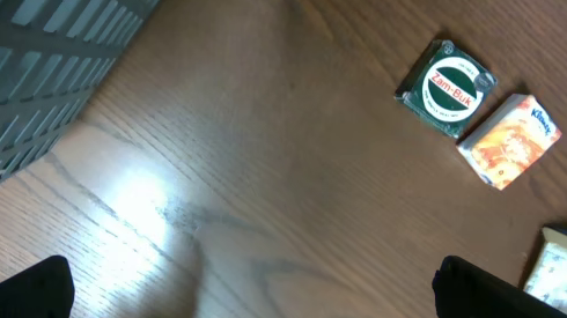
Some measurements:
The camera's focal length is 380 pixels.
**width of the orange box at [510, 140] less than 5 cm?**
no

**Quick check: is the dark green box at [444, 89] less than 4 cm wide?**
no

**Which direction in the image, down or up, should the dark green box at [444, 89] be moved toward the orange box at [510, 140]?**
down

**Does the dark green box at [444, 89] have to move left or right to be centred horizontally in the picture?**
left

